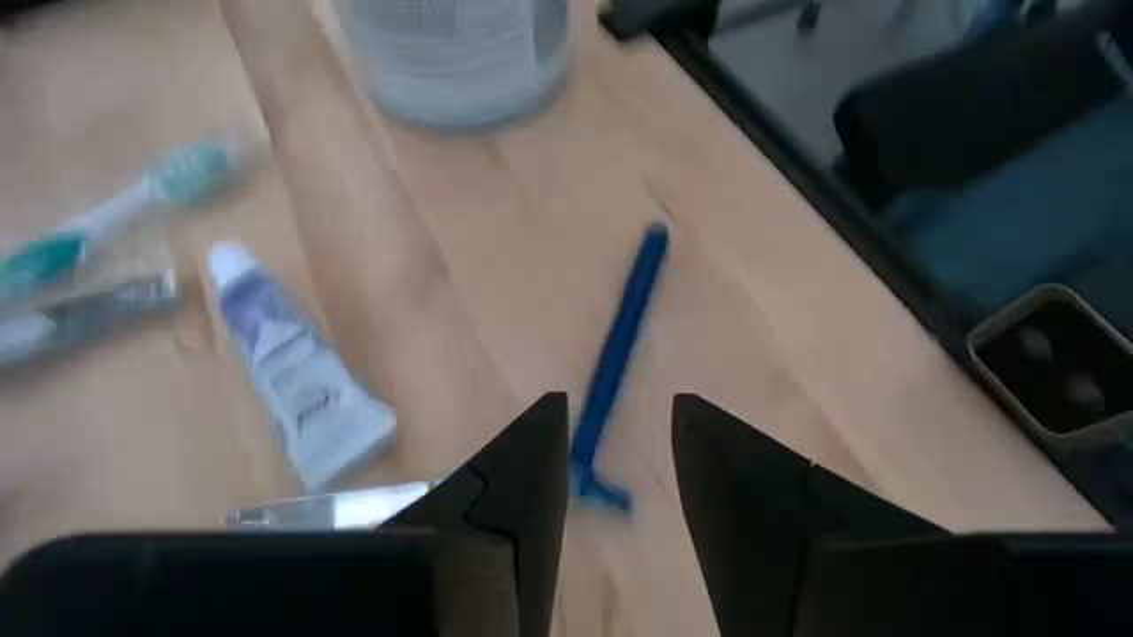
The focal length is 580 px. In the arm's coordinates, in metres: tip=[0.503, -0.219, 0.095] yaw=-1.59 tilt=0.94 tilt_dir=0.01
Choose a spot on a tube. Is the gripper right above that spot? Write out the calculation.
Tube: at (291, 361)
Spot straight below the gripper: (616, 536)
Offset right in the image: about -0.110 m
Offset up in the image: about 0.054 m
Image right, in the arm's axes = (cos(yaw), sin(yaw)) = (cos(-1.59), sin(-1.59)) = (-0.019, -1.000)
Image up, in the arm's axes = (-sin(yaw), cos(yaw)) = (1.000, -0.019)
Move = offset right * image right + offset up * image up = -0.110 * (-0.019, -1.000) + 0.054 * (1.000, -0.019) = (0.056, 0.109) m
New position = tip + move = (0.503, -0.219) + (0.056, 0.109) = (0.559, -0.110) m
Distance to move = sqrt(0.056^2 + 0.109^2) = 0.123 m
Lined up (within 0.02 m)? 0.123 >= 0.02, so no
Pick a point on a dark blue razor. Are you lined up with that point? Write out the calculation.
Dark blue razor: at (624, 337)
Spot straight below the gripper: (616, 536)
Offset right in the image: about 0.006 m
Offset up in the image: about 0.068 m
Image right, in the arm's axes = (cos(yaw), sin(yaw)) = (cos(-1.59), sin(-1.59)) = (-0.019, -1.000)
Image up, in the arm's axes = (-sin(yaw), cos(yaw)) = (1.000, -0.019)
Move = offset right * image right + offset up * image up = 0.006 * (-0.019, -1.000) + 0.068 * (1.000, -0.019) = (0.068, -0.007) m
New position = tip + move = (0.503, -0.219) + (0.068, -0.007) = (0.571, -0.226) m
Distance to move = sqrt(0.068^2 + (-0.007)^2) = 0.068 m
Lined up (within 0.02 m)? 0.068 >= 0.02, so no
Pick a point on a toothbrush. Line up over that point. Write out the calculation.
Toothbrush: at (107, 223)
Spot straight below the gripper: (616, 536)
Offset right in the image: about -0.214 m
Offset up in the image: about 0.128 m
Image right, in the arm's axes = (cos(yaw), sin(yaw)) = (cos(-1.59), sin(-1.59)) = (-0.019, -1.000)
Image up, in the arm's axes = (-sin(yaw), cos(yaw)) = (1.000, -0.019)
Move = offset right * image right + offset up * image up = -0.214 * (-0.019, -1.000) + 0.128 * (1.000, -0.019) = (0.132, 0.212) m
New position = tip + move = (0.503, -0.219) + (0.132, 0.212) = (0.635, -0.007) m
Distance to move = sqrt(0.132^2 + 0.212^2) = 0.250 m
Already lined up (within 0.02 m)? 0.250 >= 0.02, so no
